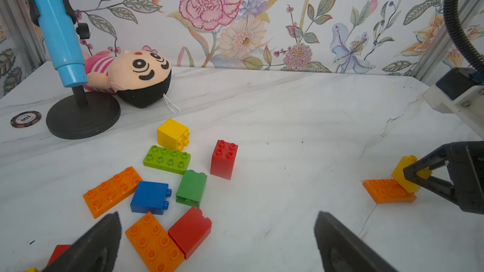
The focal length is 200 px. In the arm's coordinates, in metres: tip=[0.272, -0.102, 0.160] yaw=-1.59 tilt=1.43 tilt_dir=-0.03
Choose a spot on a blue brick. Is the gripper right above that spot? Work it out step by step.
Blue brick: at (152, 193)
Where the gripper would land: below the image
Offset right in the image ≈ -0.067 m
Offset up in the image ≈ 0.101 m
Image right, in the arm's axes = (cos(yaw), sin(yaw)) = (cos(-1.59), sin(-1.59)) = (-0.019, -1.000)
Image up, in the arm's axes = (-sin(yaw), cos(yaw)) = (1.000, -0.019)
Move = offset right × image right + offset up × image up = -0.067 × (-0.019, -1.000) + 0.101 × (1.000, -0.019) = (0.102, 0.065) m
New position = tip + move = (0.272, -0.102) + (0.102, 0.065) = (0.374, -0.037) m
Distance to move = √(0.102² + 0.065²) = 0.121 m
Lined up (within 0.02 m)? 0.121 ≥ 0.02, so no
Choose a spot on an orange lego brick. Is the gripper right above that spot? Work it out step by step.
Orange lego brick: at (158, 249)
Where the gripper would land: below the image
Offset right in the image ≈ -0.047 m
Offset up in the image ≈ 0.045 m
Image right, in the arm's axes = (cos(yaw), sin(yaw)) = (cos(-1.59), sin(-1.59)) = (-0.019, -1.000)
Image up, in the arm's axes = (-sin(yaw), cos(yaw)) = (1.000, -0.019)
Move = offset right × image right + offset up × image up = -0.047 × (-0.019, -1.000) + 0.045 × (1.000, -0.019) = (0.046, 0.046) m
New position = tip + move = (0.272, -0.102) + (0.046, 0.046) = (0.318, -0.056) m
Distance to move = √(0.046² + 0.046²) = 0.065 m
Lined up (within 0.02 m)? 0.065 ≥ 0.02, so no
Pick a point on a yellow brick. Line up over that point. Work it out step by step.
Yellow brick: at (172, 131)
Where the gripper would land: below the image
Offset right in the image ≈ -0.060 m
Offset up in the image ≈ 0.189 m
Image right, in the arm's axes = (cos(yaw), sin(yaw)) = (cos(-1.59), sin(-1.59)) = (-0.019, -1.000)
Image up, in the arm's axes = (-sin(yaw), cos(yaw)) = (1.000, -0.019)
Move = offset right × image right + offset up × image up = -0.060 × (-0.019, -1.000) + 0.189 × (1.000, -0.019) = (0.190, 0.056) m
New position = tip + move = (0.272, -0.102) + (0.190, 0.056) = (0.462, -0.046) m
Distance to move = √(0.190² + 0.056²) = 0.198 m
Lined up to begin with (within 0.02 m)? 0.198 ≥ 0.02, so no
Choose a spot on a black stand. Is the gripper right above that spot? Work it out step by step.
Black stand: at (85, 112)
Where the gripper would land: below the image
Offset right in the image ≈ -0.213 m
Offset up in the image ≈ 0.231 m
Image right, in the arm's axes = (cos(yaw), sin(yaw)) = (cos(-1.59), sin(-1.59)) = (-0.019, -1.000)
Image up, in the arm's axes = (-sin(yaw), cos(yaw)) = (1.000, -0.019)
Move = offset right × image right + offset up × image up = -0.213 × (-0.019, -1.000) + 0.231 × (1.000, -0.019) = (0.235, 0.209) m
New position = tip + move = (0.272, -0.102) + (0.235, 0.209) = (0.507, 0.107) m
Distance to move = √(0.235² + 0.209²) = 0.314 m
Lined up (within 0.02 m)? 0.314 ≥ 0.02, so no
